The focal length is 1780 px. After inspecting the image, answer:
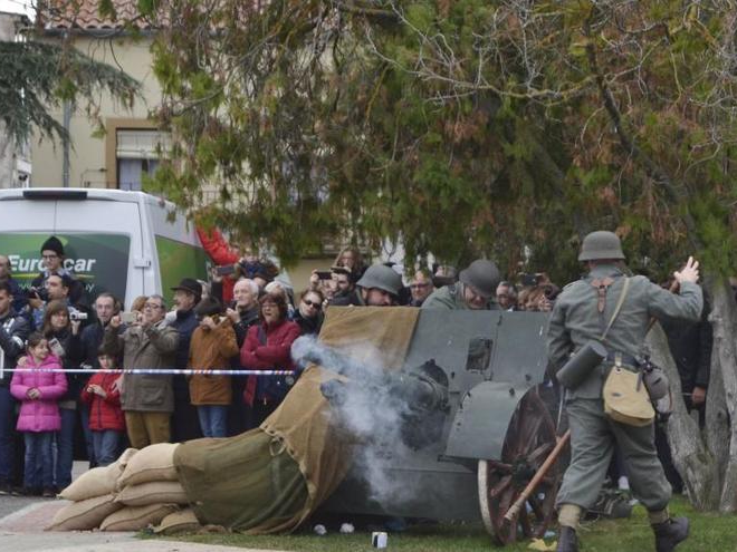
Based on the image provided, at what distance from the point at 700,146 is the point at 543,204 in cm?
252

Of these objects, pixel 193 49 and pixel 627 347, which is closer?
pixel 627 347

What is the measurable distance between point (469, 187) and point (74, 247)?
5.80m

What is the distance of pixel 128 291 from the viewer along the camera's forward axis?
1795cm

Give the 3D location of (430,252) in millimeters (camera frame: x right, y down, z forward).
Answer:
(566, -214, 16293)

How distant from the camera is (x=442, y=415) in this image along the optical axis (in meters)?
11.4

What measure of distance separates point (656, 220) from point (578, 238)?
3.63 meters

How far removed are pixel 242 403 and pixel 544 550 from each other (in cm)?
475

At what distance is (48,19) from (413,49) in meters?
3.26

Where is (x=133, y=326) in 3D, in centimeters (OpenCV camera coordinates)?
(-203, 43, 1535)

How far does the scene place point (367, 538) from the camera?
11.7 meters

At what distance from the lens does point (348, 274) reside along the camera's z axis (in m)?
14.9

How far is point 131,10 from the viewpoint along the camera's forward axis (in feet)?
48.0

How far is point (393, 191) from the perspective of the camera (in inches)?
549

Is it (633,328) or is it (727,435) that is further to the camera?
(727,435)

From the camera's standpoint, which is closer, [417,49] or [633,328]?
[633,328]

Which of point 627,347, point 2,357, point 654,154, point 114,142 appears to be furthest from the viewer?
point 114,142

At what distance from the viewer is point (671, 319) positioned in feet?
34.1

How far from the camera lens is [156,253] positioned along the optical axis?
18185mm

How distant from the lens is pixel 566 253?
2023 cm

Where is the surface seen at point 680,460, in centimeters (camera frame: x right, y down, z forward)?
(237, 140, 1360)

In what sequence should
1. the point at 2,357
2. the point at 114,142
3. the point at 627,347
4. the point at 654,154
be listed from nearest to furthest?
the point at 627,347, the point at 654,154, the point at 2,357, the point at 114,142

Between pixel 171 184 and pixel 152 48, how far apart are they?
3.72ft
